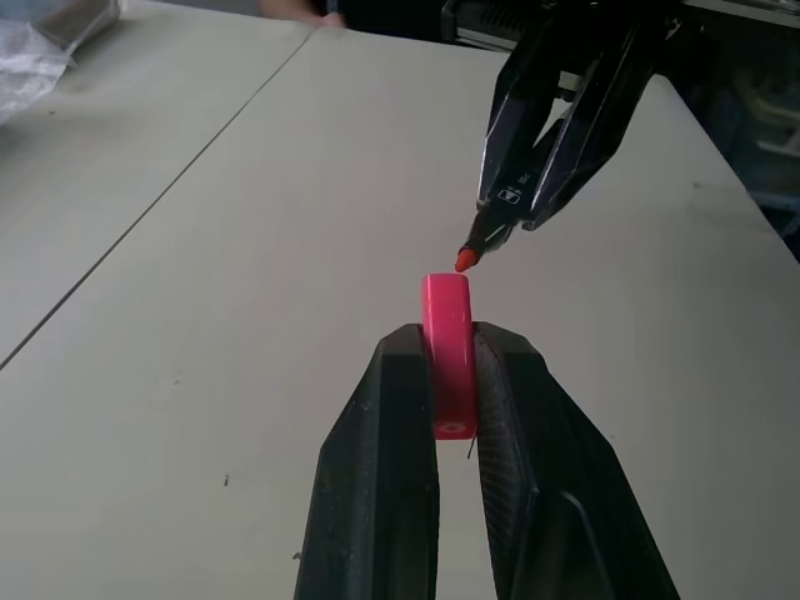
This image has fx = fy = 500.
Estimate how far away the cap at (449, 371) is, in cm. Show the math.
Real span ~ 3.2 cm
Edges: (443, 272), (454, 438)
Apparent span = sqrt((454 - 443)**2 + (438 - 272)**2) = 166 px
Distance = focal length * real span / apparent span = 500 * 3.2 / 166 = 9.6 cm
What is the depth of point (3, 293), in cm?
22.0
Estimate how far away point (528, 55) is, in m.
0.128
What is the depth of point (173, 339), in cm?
20.6
